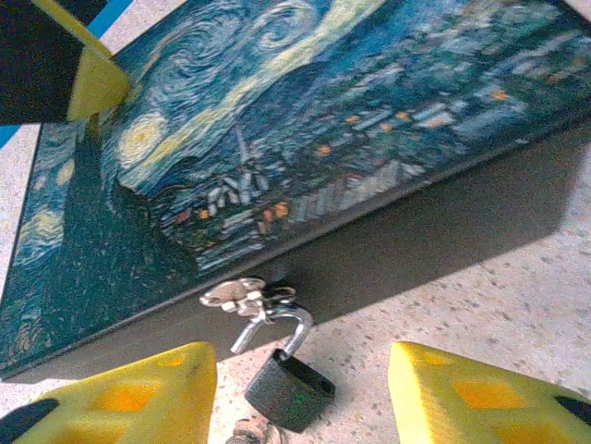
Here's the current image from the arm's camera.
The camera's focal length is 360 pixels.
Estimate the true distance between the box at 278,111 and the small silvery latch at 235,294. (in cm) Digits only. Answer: 6.7
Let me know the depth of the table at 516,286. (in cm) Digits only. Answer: 15.1
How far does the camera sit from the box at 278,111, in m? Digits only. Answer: 0.132
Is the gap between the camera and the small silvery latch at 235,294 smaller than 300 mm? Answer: yes
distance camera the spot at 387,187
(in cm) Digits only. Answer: 10.0
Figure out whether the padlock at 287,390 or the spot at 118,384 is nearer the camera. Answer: spot at 118,384
